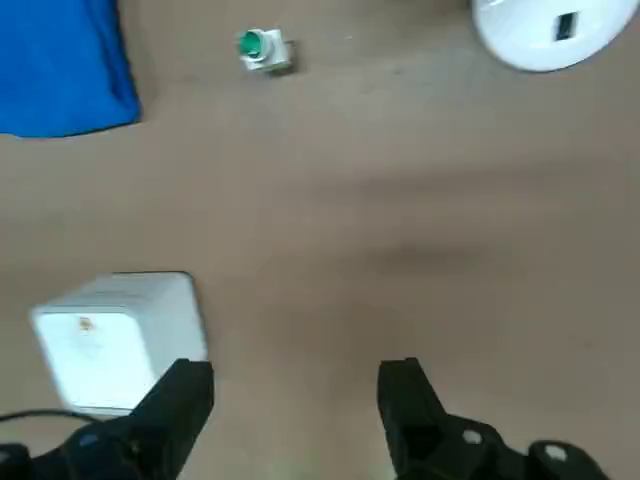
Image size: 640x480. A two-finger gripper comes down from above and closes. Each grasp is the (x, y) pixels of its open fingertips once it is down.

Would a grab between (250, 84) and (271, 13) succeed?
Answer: Yes

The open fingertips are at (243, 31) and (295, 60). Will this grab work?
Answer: Yes

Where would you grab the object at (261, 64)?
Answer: [[256, 13], [275, 87]]

